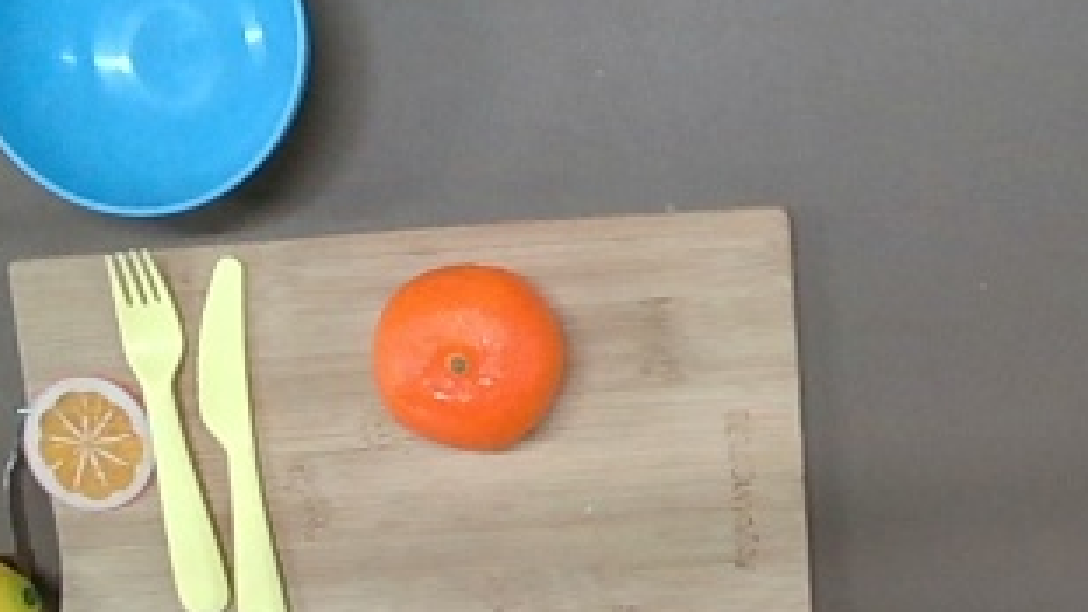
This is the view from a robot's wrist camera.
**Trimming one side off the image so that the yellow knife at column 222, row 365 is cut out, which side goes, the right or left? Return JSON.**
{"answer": "left"}

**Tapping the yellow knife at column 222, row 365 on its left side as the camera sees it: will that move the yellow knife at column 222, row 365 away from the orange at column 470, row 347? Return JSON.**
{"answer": "no"}

